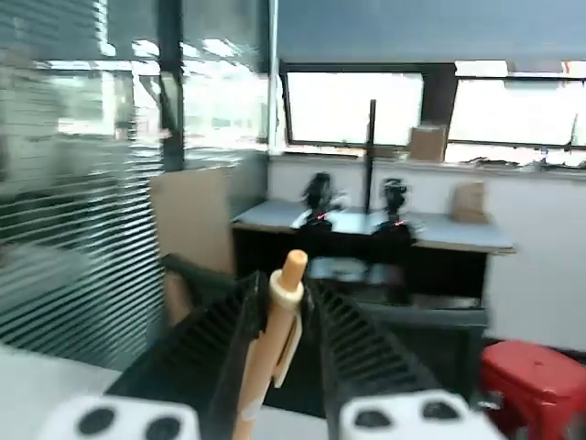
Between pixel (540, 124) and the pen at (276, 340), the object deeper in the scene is pixel (540, 124).
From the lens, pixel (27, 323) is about 819 millimeters away.
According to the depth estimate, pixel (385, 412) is 75 millimeters from the camera.
